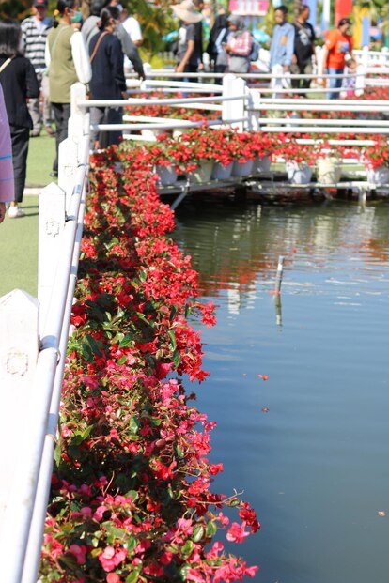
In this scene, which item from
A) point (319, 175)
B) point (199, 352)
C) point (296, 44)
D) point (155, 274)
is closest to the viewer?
point (199, 352)

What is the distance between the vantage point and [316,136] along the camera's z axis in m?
16.0

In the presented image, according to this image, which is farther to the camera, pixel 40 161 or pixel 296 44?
pixel 296 44

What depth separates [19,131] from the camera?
1074cm

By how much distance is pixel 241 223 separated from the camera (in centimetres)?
1429

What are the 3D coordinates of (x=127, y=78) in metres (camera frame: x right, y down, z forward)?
(-1.18, -3.76, 20.72)

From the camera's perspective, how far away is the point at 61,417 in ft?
13.6

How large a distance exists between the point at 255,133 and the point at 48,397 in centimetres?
1300

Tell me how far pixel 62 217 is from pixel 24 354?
2866mm

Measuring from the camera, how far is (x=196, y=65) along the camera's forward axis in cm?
2105

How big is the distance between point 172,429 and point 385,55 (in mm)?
27800

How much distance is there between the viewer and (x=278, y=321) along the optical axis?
31.4 feet

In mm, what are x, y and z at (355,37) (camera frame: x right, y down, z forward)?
(6291, -9941, 45908)

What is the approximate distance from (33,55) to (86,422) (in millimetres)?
14174

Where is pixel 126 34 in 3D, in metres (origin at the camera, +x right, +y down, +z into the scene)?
(-0.84, -3.17, 14.47)

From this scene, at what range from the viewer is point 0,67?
10.4 meters

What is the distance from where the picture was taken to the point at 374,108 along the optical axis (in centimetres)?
1622

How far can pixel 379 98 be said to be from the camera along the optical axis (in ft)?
70.1

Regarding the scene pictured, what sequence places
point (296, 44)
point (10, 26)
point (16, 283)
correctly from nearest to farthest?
1. point (16, 283)
2. point (10, 26)
3. point (296, 44)

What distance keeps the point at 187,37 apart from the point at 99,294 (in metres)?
15.1

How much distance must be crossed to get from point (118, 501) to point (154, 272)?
3.38 meters

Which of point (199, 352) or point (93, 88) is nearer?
point (199, 352)

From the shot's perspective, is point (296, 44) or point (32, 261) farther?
point (296, 44)
